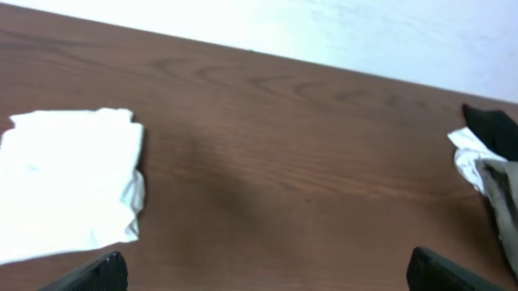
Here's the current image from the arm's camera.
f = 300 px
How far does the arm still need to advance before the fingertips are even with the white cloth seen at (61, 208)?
20.7 cm
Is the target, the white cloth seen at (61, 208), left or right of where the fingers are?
Left
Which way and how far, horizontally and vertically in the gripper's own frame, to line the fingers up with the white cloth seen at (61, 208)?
22.9 cm to the left, then 12.7 cm down
